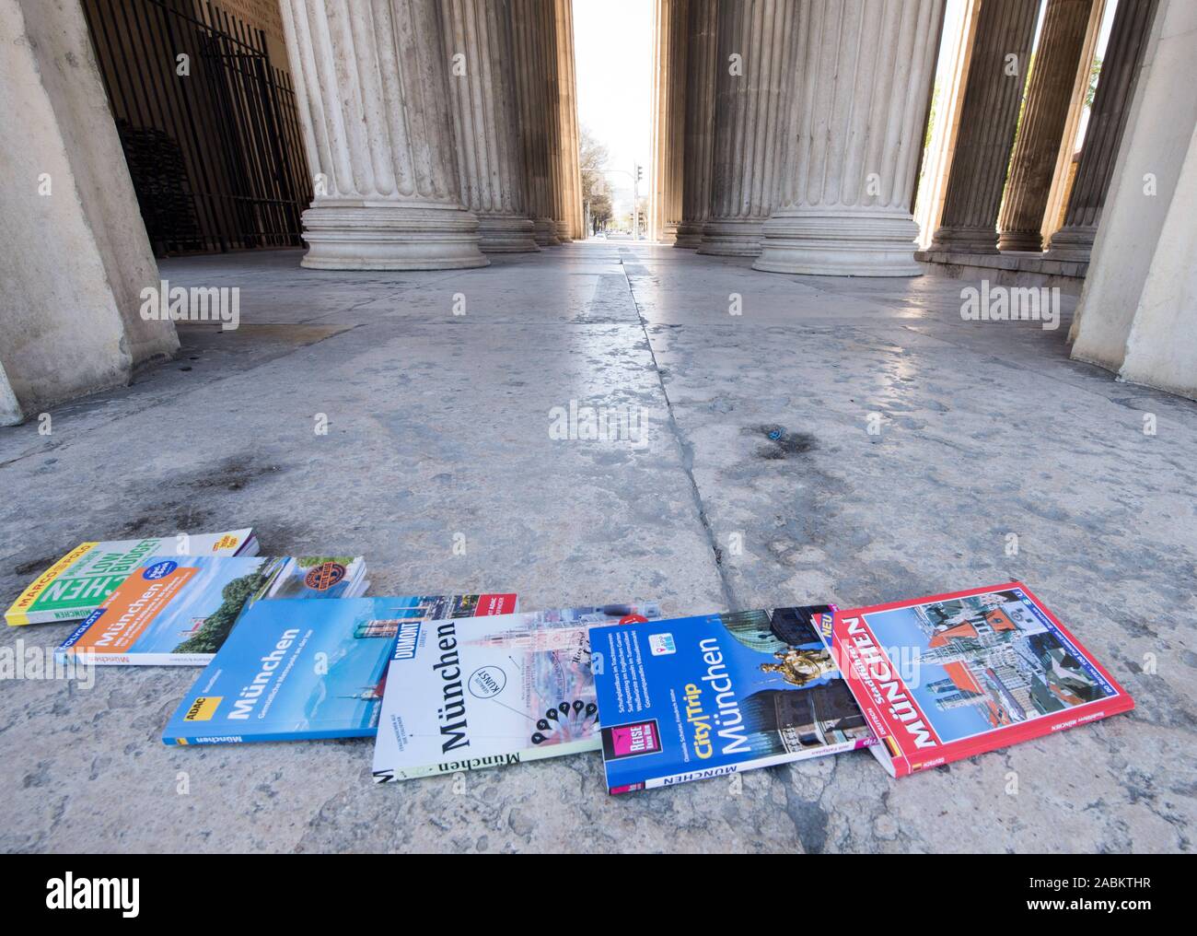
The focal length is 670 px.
What is the depth value of the yellow marco polo guidebook seen at column 109, row 572? Use m.
0.448 metres
What is the depth value of the red münchen guidebook seen at column 966, row 675? Use m.
0.369 metres
What is the depth value of the blue münchen guidebook seen at column 307, row 667? Use m.
0.373 metres
What is the depth value of the spot at column 1029, row 666? Use m.
0.376 metres
What is the depth value of the spot at column 811, row 728? Use m.
0.339 metres
